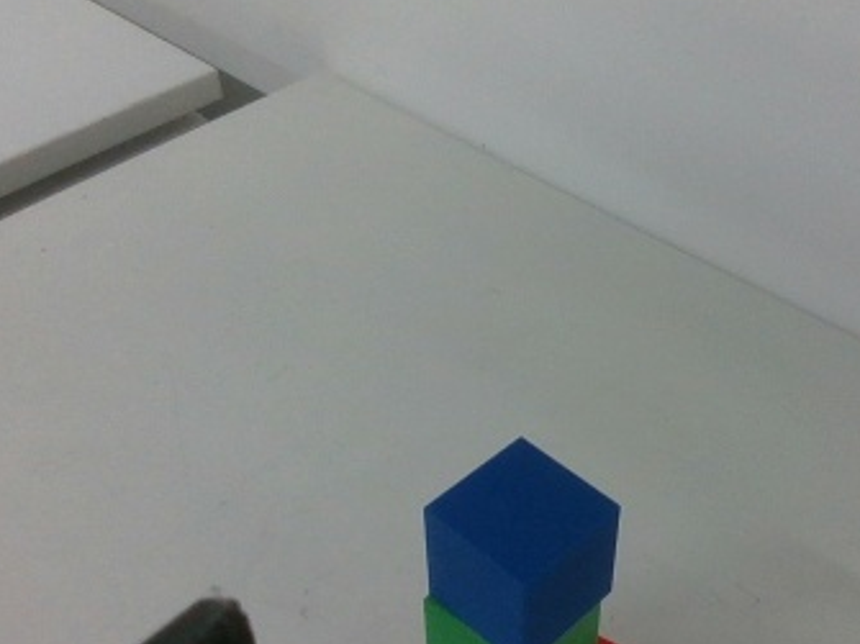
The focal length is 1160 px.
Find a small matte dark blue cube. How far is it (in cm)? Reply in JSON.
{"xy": [522, 522], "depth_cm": 39.7}
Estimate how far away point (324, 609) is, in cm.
54.9
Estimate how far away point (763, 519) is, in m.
0.60
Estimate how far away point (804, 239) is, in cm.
69.8
